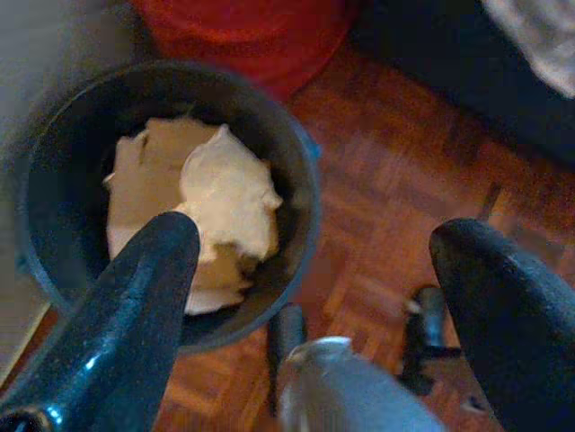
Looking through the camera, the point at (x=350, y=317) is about 672 millimeters away.
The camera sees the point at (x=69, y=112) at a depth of 406 millimeters.
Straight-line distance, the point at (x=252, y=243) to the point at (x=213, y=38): 253 millimeters.
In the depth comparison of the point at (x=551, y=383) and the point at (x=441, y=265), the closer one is the point at (x=551, y=383).
